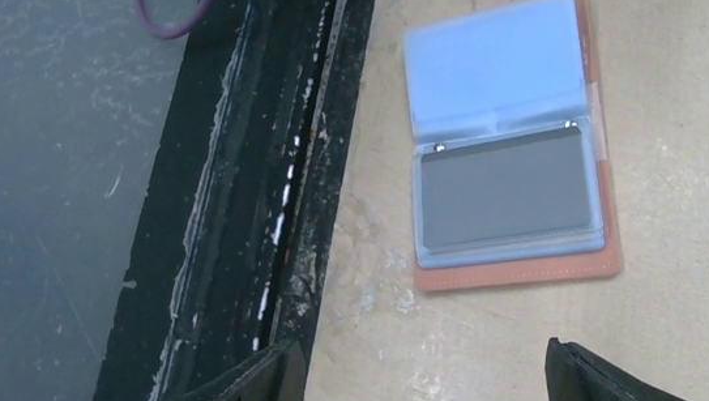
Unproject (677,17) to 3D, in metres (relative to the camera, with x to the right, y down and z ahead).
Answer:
(0.168, -0.096, 0.279)

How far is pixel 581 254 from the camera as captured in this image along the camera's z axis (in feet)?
0.868

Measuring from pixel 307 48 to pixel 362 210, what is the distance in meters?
0.122

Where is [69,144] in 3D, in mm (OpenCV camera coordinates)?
(-211, -41, 459)

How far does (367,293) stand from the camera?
1.044 ft

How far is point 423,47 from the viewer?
0.322m

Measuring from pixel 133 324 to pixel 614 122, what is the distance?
1.035ft

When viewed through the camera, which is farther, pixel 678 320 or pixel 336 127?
pixel 336 127

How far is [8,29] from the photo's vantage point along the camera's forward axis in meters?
0.540

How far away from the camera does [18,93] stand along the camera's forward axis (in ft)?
1.662

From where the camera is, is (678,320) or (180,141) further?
(180,141)

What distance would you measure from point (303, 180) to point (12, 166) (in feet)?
0.868

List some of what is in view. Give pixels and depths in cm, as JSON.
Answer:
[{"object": "holder", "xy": [522, 269], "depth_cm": 27.6}, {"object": "light blue card", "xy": [494, 59], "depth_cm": 30.4}, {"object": "dark grey card", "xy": [504, 192], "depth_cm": 28.4}]

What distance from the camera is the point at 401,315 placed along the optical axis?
0.305m

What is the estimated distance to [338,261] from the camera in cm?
33.3

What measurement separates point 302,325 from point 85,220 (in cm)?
19.4

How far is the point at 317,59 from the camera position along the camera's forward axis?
38.0cm

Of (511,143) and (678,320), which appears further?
(511,143)
